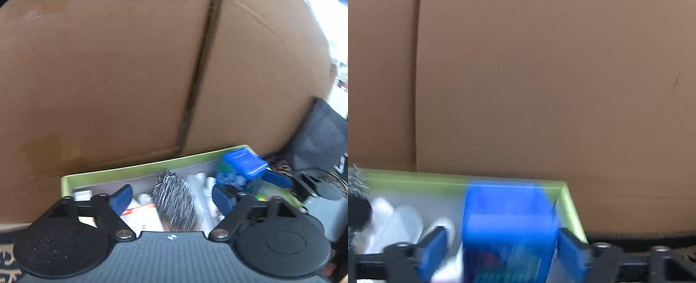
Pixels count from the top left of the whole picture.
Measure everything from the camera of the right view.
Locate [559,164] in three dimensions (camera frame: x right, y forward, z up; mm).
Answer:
(32, 221, -19)

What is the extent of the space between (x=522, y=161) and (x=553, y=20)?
112mm

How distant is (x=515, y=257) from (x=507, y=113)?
0.113 metres

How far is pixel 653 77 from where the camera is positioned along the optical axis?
20.3 cm

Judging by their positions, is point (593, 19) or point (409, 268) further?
point (593, 19)

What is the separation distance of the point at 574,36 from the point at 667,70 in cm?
8.9

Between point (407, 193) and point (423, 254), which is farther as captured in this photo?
point (407, 193)

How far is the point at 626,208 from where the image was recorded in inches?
9.87

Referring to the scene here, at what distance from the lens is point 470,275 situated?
0.382 ft

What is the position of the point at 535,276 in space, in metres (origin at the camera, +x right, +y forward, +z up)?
(0.007, 0.117, -0.065)

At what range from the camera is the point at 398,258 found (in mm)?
76

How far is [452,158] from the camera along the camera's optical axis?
20.6 cm

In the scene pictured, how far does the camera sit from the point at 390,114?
195mm

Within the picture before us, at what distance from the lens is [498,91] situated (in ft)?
0.634

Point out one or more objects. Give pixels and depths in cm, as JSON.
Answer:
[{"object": "blue lidded container", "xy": [509, 239], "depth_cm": 11.0}]

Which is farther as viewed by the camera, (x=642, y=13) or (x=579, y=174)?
(x=579, y=174)

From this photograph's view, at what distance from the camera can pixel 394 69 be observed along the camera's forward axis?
184 millimetres

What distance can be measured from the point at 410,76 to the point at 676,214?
1.004 ft
